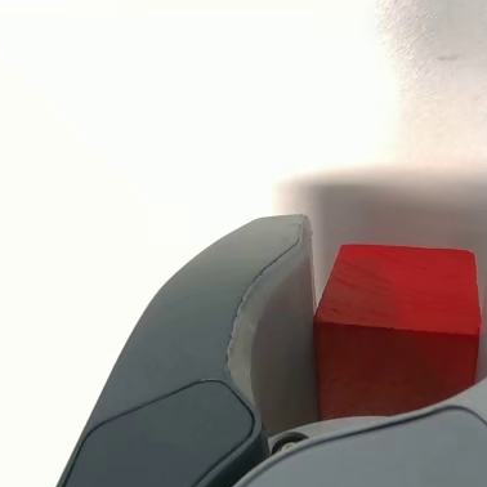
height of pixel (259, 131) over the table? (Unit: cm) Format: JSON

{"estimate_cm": 0.0}

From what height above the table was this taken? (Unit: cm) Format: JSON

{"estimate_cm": 15.5}

